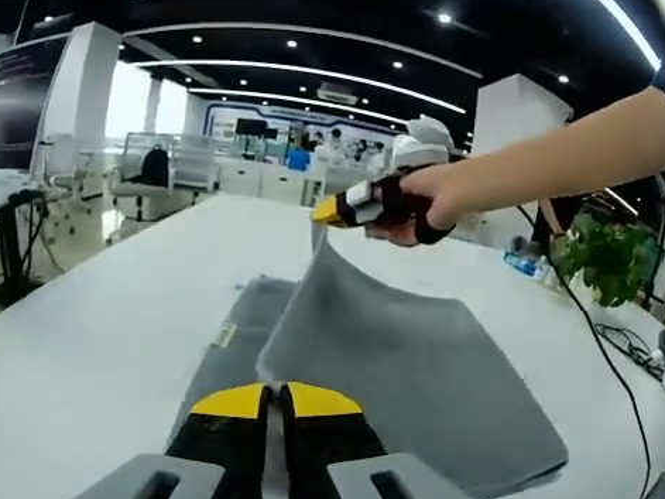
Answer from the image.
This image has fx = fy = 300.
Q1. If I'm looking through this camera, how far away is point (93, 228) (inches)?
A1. 87.5 inches.

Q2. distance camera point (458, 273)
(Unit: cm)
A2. 72.5 centimeters.

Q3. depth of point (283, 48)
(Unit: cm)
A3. 405.5 centimeters.

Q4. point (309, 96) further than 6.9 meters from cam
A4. No.

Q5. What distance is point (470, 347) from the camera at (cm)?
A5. 37.9 centimeters.

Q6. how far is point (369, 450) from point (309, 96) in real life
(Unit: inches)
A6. 227.7 inches.

